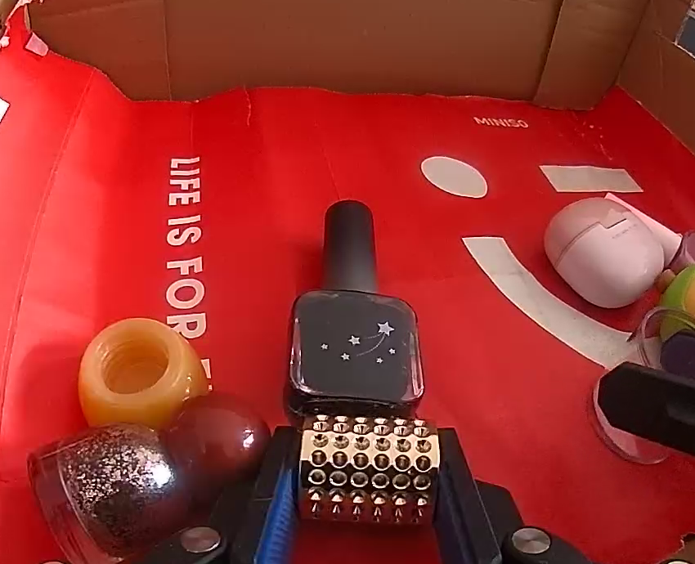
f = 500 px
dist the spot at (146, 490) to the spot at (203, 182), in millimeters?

136 millimeters

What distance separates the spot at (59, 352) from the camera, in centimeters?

12.9 centimeters

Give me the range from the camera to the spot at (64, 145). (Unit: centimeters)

17.6 centimeters

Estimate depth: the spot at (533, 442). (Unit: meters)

0.134 meters

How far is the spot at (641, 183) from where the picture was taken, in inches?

10.0 inches

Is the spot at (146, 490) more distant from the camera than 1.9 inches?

yes

